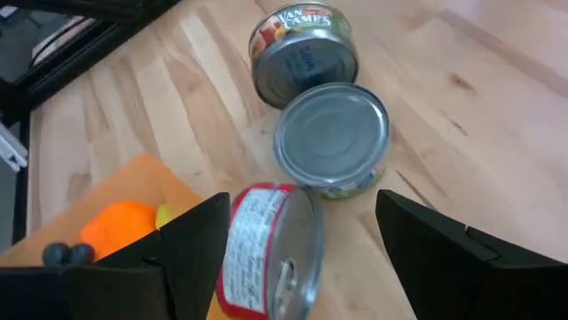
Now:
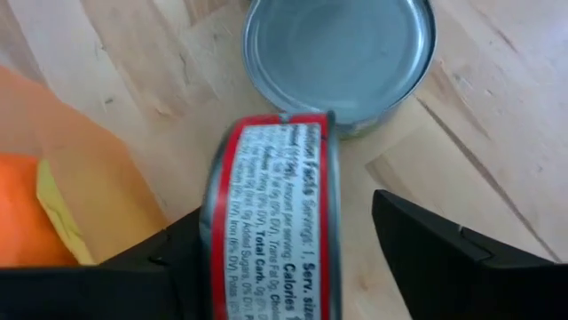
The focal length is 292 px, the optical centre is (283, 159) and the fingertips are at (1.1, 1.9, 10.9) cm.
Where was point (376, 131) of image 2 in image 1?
[363, 193]
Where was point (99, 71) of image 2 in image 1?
[193, 156]
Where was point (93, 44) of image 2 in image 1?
[191, 140]
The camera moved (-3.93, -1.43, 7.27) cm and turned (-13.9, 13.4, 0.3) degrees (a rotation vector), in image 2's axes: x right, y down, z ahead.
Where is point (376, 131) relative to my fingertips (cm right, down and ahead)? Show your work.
Match in image 1: (363, 193)
Lens distortion: small
Without the rotation = (363, 193) rotated by (13.9, -13.4, -0.3) degrees = (293, 121)
Parallax in x = 293 - 376 = -83 px
Pixels from centre = 293 - 283 = 10 px
Depth = (focal length * move right - pixels from centre * move ahead) / parallax = (292 * (-3.93) - 10 * 7.27) / (-83) = (-1147.56 - 72.7) / (-83) = -1220.26 / (-83) = 14.7 cm
Right of the camera = (x - centre x) * depth / focal length = (376 - 283) * 14.7 / 292 = 4.7 cm
Down from the camera = (y - centre y) * depth / focal length = (131 - 159) * 14.7 / 292 = -1.4 cm
From the fingertips = (right, down, depth) - fingertips = (4.7, -1.4, 14.7) - (1.1, 1.9, 10.9) = (3.6, -3.3, 3.8) cm
Between the fingers? no
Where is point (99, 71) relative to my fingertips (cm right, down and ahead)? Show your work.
Match in image 1: (193, 156)
Lens distortion: small
Without the rotation = (193, 156) rotated by (13.9, -13.4, -0.3) degrees = (105, 79)
Parallax in y = 79 - 71 = 8 px, too small to triangulate
Depth ≈ 18.3 cm
Right of the camera = (x - centre x) * depth / focal length = (99 - 283) * 18.3 / 292 = -11.5 cm
Down from the camera = (y - centre y) * depth / focal length = (71 - 159) * 18.3 / 292 = -5.5 cm
From the fingertips = (right, down, depth) - fingertips = (-11.5, -5.5, 18.3) - (1.1, 1.9, 10.9) = (-12.6, -7.4, 7.4) cm
Between the fingers? no
